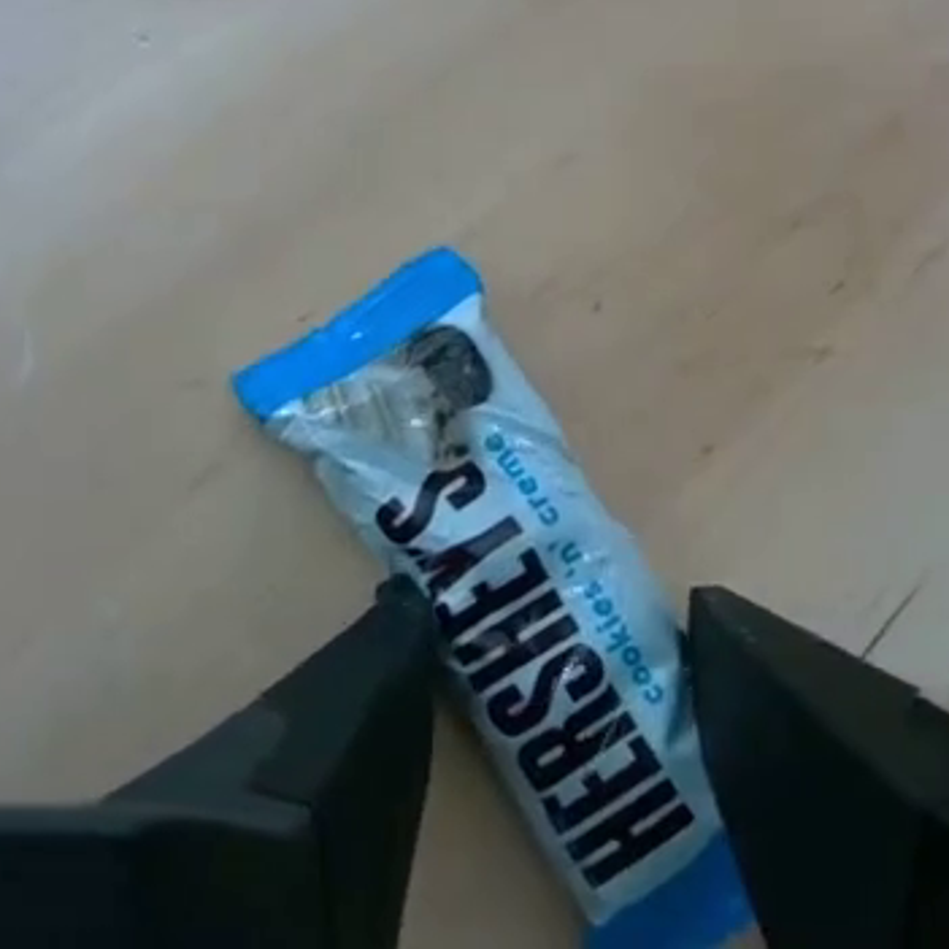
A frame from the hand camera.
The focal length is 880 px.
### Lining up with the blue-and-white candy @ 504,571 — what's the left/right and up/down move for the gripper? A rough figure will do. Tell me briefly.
Just 0.01 meters to the left and 0.01 meters up.

